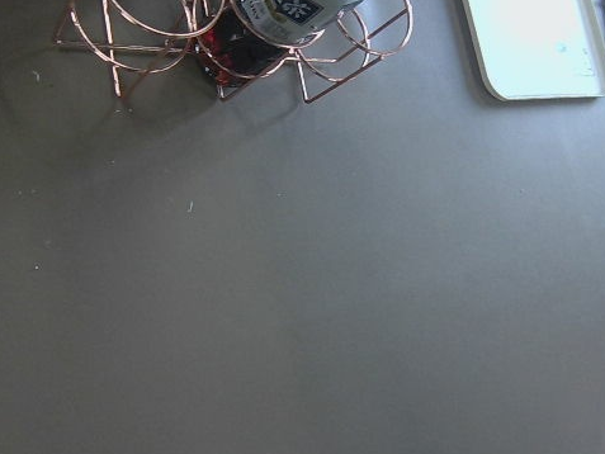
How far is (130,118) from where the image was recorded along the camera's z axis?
0.46 metres

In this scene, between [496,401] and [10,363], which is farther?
[496,401]

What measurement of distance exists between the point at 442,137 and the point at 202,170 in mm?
282

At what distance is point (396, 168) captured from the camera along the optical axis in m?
0.59

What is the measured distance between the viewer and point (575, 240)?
2.360ft

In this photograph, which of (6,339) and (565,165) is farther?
(565,165)

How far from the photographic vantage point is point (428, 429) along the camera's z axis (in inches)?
21.58

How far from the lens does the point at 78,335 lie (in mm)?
409

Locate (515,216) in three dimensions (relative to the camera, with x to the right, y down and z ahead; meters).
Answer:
(0.244, -0.012, 0.669)

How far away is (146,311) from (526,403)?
414 millimetres

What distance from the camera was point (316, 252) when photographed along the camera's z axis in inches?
20.52

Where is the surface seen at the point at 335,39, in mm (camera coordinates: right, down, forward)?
(33, -185, 576)

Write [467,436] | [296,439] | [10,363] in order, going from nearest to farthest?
1. [10,363]
2. [296,439]
3. [467,436]

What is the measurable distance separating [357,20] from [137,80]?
25.2 cm

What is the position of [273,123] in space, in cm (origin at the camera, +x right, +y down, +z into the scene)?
(-2.6, -9.2, 52.3)

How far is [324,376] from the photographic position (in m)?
0.50

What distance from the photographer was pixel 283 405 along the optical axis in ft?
1.57

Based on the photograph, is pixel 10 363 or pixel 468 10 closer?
pixel 10 363

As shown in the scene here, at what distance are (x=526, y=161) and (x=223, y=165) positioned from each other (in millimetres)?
396

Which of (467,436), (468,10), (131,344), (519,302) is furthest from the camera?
(468,10)

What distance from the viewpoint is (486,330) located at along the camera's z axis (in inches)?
24.02

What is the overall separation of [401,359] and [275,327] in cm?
13.4

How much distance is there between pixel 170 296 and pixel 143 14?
0.23 meters
